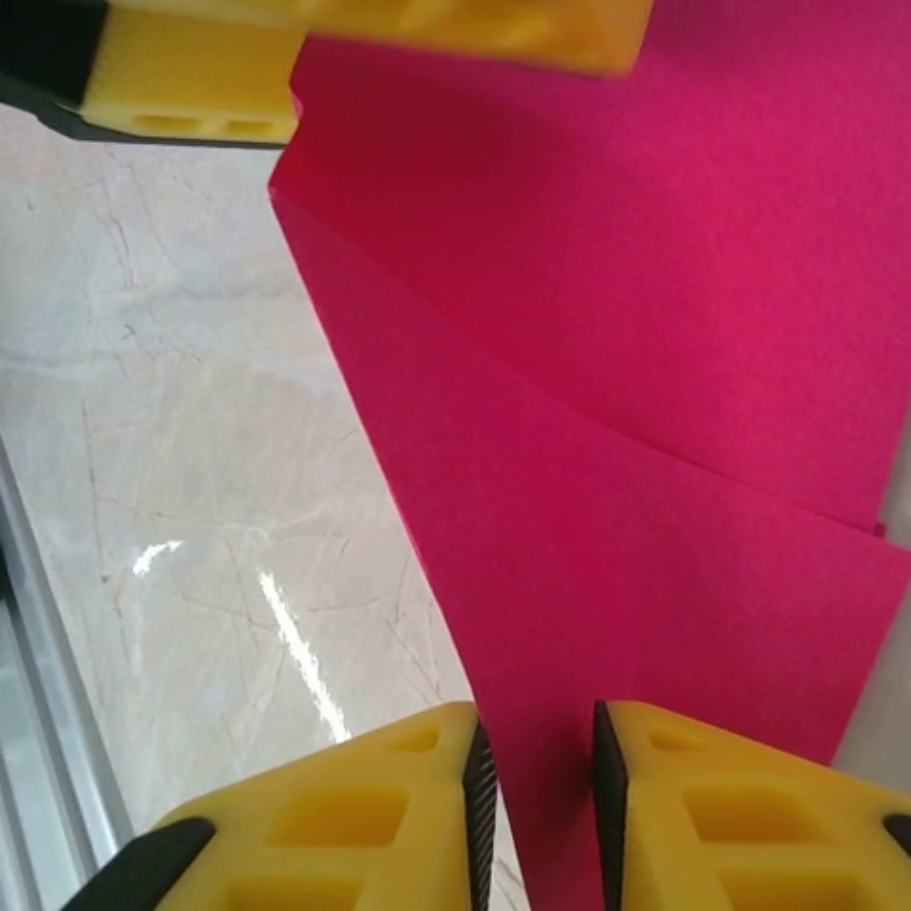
- the pink paper located at (703, 241) left/right from fingers: Right 2.4 cm
- remaining stroke from the fingertips to the pink paper located at (703, 241): 4.6 cm
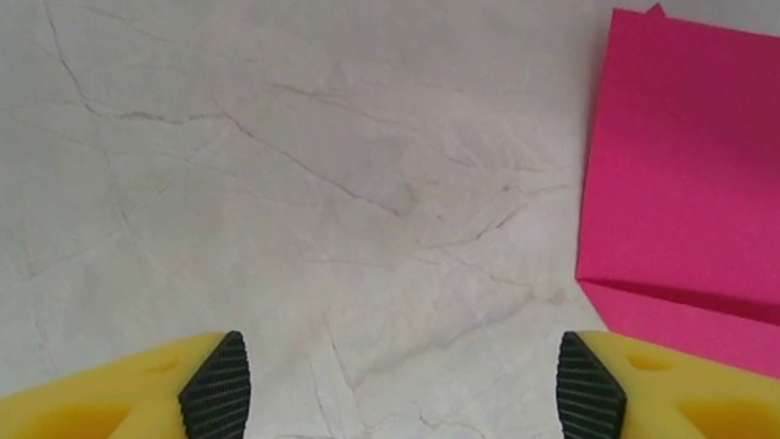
- the paper located at (713, 132) left/right from fingers: Right 11.9 cm
- remaining stroke from the fingertips to the paper located at (713, 132): 14.0 cm
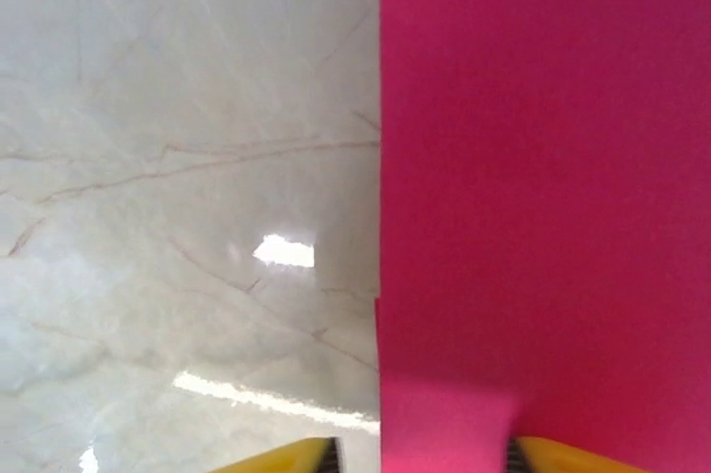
- the pink paper located at (611, 125) left/right from fingers: Right 2.5 cm
